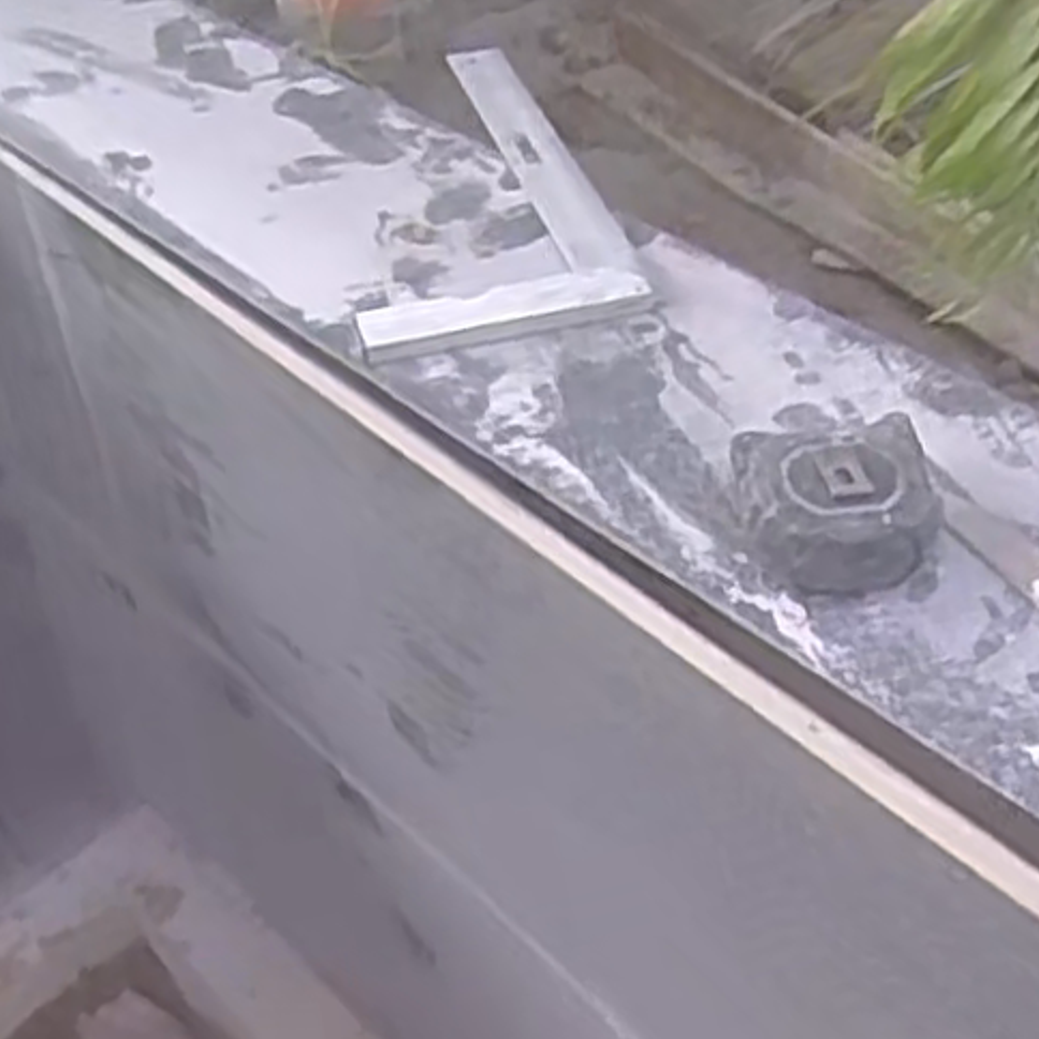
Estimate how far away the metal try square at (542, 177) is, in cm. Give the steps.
Endpoints: (497, 48), (497, 341)
Real size ≈ 18.3 cm
Size in the image = 341 − 48 = 293 px
Focal length ≈ 1420 px
Depth = focal length × real size ÷ size in the image = 1420 × 18.3 ÷ 293 = 88.7 cm
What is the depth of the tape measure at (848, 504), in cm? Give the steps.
Endpoints: (734, 504), (941, 504)
Real size ≈ 9.0 cm
Size in the image = 941 − 734 = 207 px
Depth = focal length × real size ÷ size in the image = 1420 × 9.0 ÷ 207 = 61.7 cm
